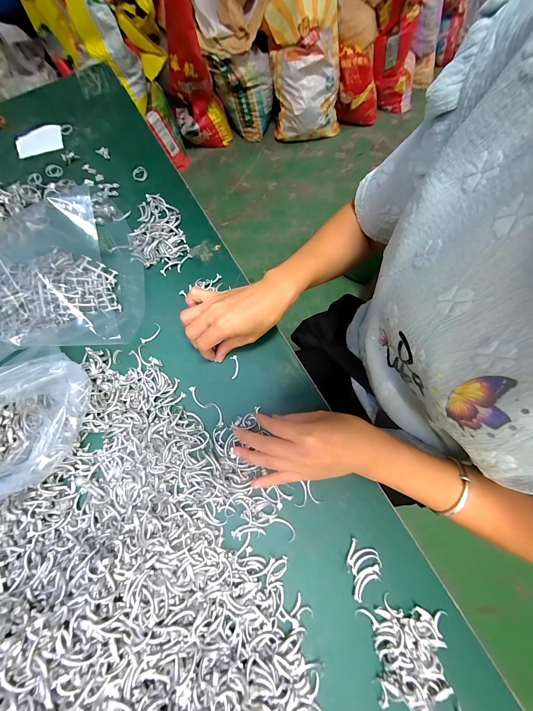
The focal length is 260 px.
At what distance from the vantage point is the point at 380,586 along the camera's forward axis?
0.26m

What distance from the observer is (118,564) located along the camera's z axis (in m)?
0.25

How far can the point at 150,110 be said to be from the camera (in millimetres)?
1159

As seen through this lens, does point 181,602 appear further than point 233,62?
No

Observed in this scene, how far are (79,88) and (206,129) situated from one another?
113.6 cm

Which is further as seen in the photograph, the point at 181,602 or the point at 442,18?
the point at 442,18

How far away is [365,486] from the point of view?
0.952 ft

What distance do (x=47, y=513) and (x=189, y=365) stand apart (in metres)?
0.21

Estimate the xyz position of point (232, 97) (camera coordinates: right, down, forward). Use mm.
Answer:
(-173, -1296, 1297)

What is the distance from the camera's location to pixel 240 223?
4.241 ft

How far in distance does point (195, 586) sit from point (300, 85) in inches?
72.72

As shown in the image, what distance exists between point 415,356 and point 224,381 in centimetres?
21.0

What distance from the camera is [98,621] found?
0.23 metres

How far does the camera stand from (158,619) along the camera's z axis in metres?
0.24

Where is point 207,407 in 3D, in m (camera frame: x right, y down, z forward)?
(-0.072, 0.063, 0.315)

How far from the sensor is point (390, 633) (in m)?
0.25

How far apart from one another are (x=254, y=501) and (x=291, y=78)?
5.761ft

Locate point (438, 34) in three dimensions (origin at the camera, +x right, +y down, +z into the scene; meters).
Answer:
(0.975, -1.824, 1.464)

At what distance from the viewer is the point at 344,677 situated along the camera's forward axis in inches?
9.68

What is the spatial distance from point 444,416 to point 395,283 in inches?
4.96

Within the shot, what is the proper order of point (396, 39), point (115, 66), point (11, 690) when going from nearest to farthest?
1. point (11, 690)
2. point (115, 66)
3. point (396, 39)

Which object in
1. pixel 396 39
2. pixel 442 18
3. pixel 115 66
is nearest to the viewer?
pixel 115 66
